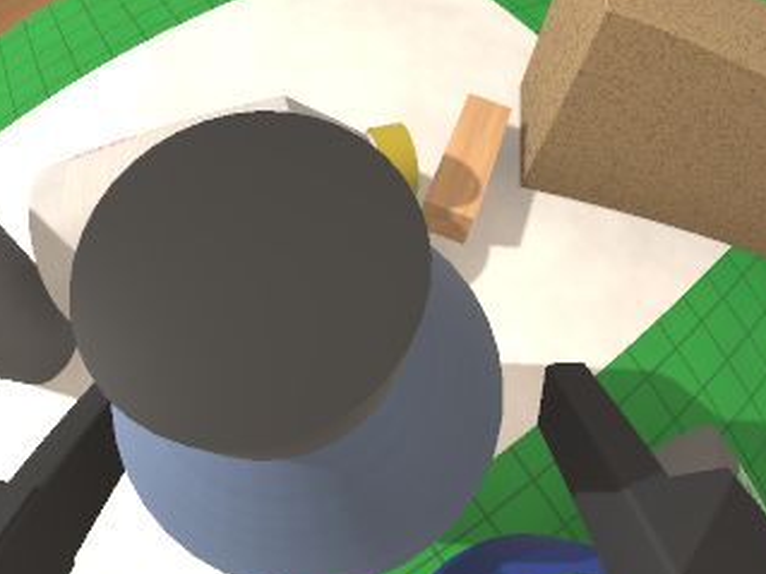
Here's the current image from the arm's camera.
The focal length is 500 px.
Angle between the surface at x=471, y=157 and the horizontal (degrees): 0°
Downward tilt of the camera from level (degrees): 67°
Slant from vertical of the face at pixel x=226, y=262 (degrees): 90°
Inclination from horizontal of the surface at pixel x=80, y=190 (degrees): 4°
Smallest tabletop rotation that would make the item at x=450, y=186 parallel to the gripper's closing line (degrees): 67°
